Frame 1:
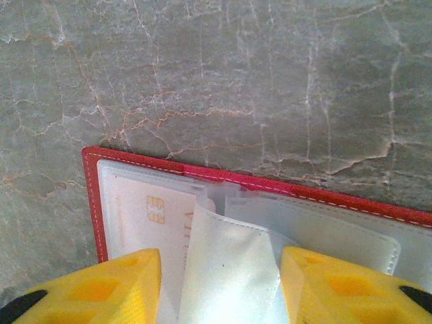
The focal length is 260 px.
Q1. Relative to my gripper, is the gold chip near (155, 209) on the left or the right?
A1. left

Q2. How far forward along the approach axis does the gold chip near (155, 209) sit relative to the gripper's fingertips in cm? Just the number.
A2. 2.7

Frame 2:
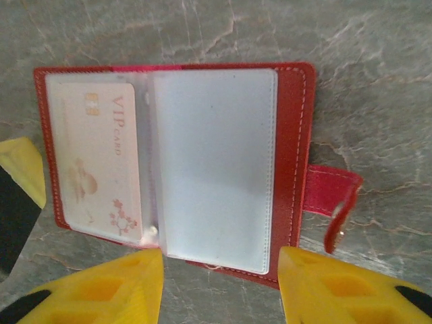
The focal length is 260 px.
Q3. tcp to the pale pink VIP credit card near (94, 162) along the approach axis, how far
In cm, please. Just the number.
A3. 6.5

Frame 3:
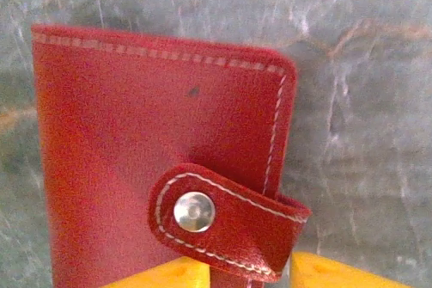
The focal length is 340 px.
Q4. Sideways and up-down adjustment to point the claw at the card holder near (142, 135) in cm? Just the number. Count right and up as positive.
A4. [-2.9, 3.4]

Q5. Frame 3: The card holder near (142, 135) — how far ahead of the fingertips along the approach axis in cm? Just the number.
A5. 1.4

